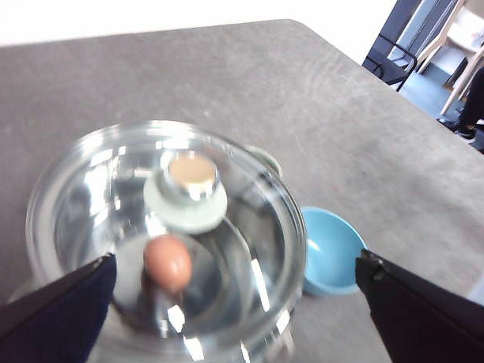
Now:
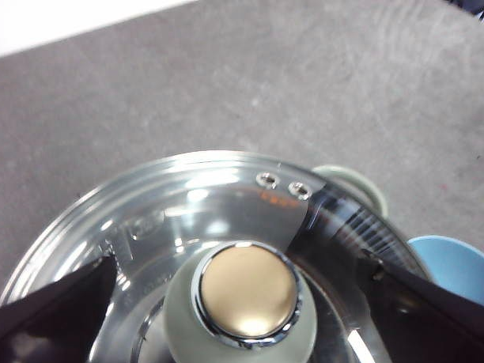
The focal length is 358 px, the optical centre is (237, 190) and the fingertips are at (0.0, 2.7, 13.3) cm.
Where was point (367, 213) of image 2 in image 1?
[268, 172]
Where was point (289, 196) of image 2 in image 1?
[221, 151]
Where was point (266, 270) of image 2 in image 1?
[201, 167]
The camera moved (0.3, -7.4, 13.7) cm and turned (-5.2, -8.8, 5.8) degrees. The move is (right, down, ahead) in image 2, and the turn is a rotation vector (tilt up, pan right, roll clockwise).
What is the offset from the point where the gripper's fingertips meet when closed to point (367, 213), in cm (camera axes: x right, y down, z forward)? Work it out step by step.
In image 1: (268, 172)
Lens distortion: small
Without the rotation = (268, 172) rotated by (5.2, 8.8, -5.8) degrees = (321, 132)
Shift in y = 132 - 213 = -81 px
Pixels from centre = 132 - 190 = -58 px
Depth = (focal length * move down - pixels from centre * move ahead) / shift = (358 * (-7.4) - (-58) * 13.7) / (-81) = (-2649.2 - (-794.6)) / (-81) = -1854.6 / (-81) = 22.9 cm
Right of the camera = (x - centre x) * depth / focal length = (367 - 237) * 22.9 / 358 = 8.3 cm
Down from the camera = (y - centre y) * depth / focal length = (213 - 190) * 22.9 / 358 = 1.5 cm
Offset = (right, down, depth) - fingertips = (8.3, 1.5, 22.9) - (0.0, 2.7, 13.3) = (8.3, -1.2, 9.6) cm
Would closing now pinch that exact spot? no
